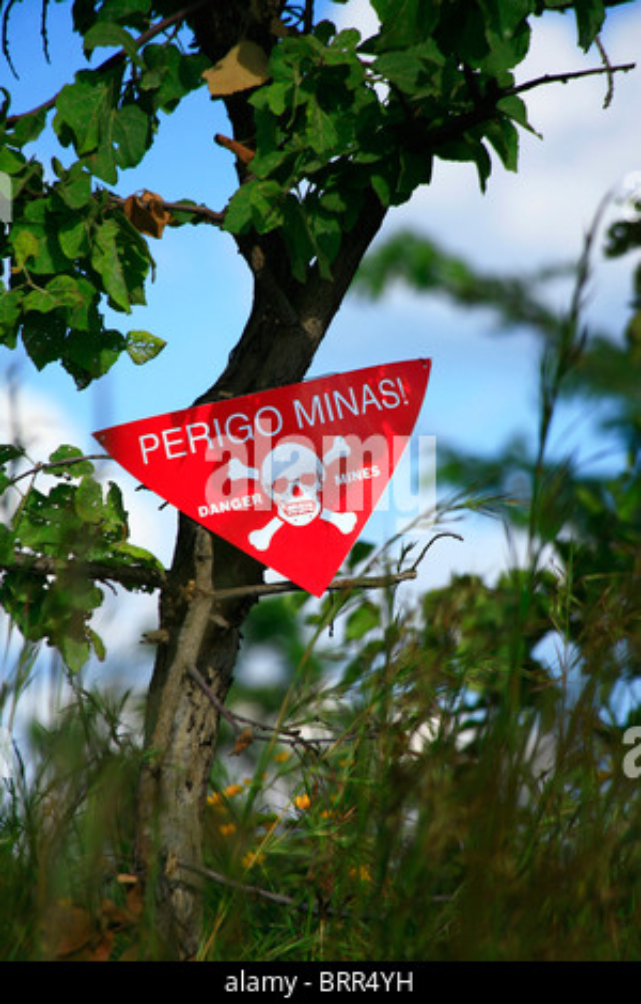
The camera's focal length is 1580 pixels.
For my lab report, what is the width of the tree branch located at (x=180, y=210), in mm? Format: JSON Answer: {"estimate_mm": 9}
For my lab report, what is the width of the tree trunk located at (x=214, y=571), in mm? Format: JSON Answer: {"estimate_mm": 82}
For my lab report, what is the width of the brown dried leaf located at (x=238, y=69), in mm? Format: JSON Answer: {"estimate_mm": 40}
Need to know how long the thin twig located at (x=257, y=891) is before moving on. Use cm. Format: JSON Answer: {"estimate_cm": 17.3}
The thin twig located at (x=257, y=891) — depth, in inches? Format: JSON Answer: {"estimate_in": 57.8}
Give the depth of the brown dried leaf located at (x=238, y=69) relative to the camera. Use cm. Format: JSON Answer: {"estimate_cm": 156.6}
